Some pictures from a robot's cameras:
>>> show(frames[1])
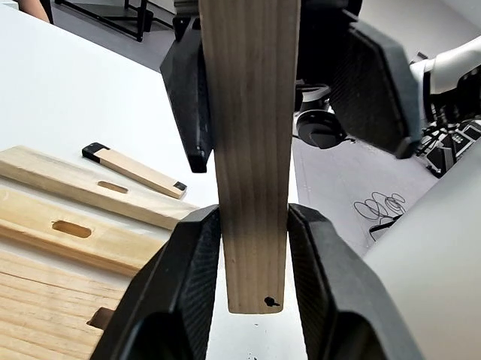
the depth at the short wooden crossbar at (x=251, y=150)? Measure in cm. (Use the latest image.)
8 cm

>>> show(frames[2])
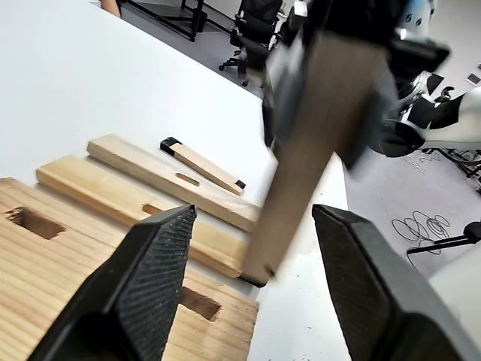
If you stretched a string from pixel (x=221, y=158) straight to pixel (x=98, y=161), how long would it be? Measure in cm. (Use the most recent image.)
17 cm

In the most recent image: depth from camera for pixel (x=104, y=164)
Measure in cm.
25 cm

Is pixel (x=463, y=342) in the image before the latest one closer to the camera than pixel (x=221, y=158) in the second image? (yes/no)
Yes

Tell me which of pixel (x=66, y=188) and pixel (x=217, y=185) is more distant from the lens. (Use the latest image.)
Pixel (x=217, y=185)

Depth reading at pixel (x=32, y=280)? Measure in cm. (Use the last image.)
15 cm

